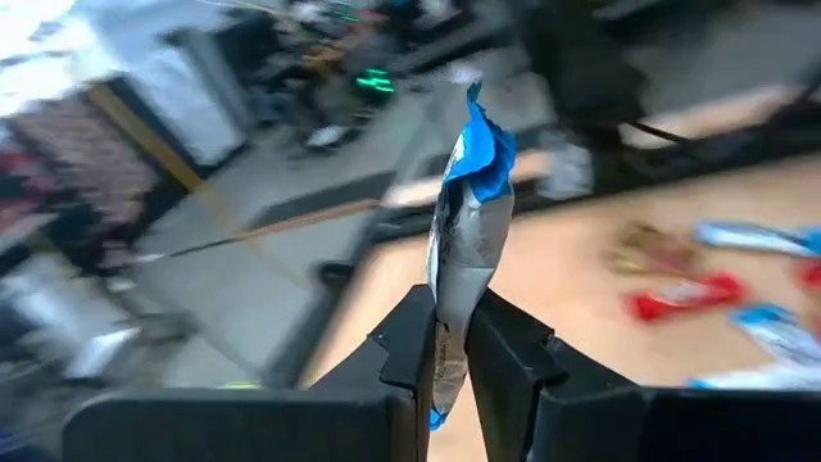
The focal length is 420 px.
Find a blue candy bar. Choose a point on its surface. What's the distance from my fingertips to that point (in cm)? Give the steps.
Where the fingertips would meet: at (452, 307), depth ~ 11.0 cm
Blue candy bar: at (468, 244), depth ~ 8.7 cm
Forward = object depth - fingertip depth = 8.7 - 11.0 = -2.3 cm
Right of the fingertips ~ 0.1 cm
Down from the fingertips ~ -1.7 cm
Straight-line distance = sqrt(forward**2 + right**2 + down**2) = sqrt((-2.3)**2 + 0.1**2 + (-1.7)**2) = 2.9 cm
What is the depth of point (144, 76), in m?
4.306
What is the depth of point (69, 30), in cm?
392.8
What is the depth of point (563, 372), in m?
0.062
